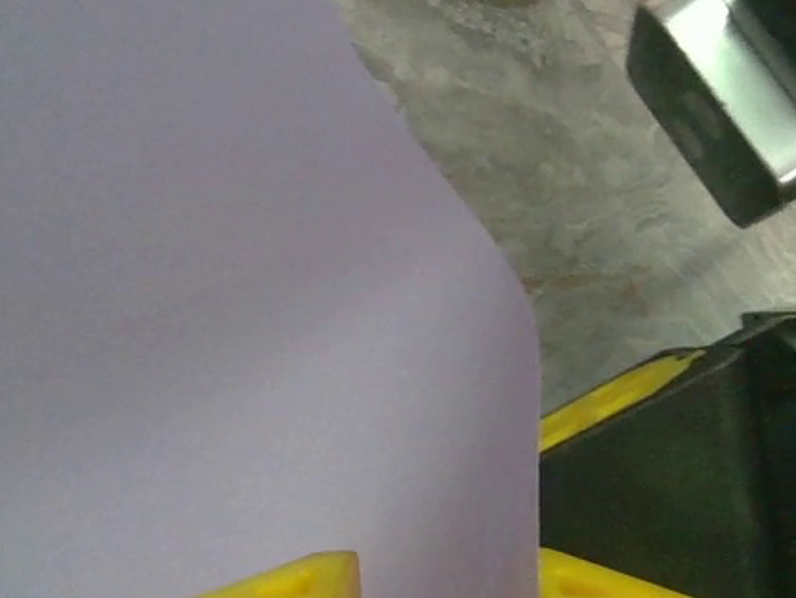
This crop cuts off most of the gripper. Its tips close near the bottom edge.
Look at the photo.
* **camera-to-paper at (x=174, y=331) distance:** 5 in
* **L/R of the paper w.r.t. gripper:** Left
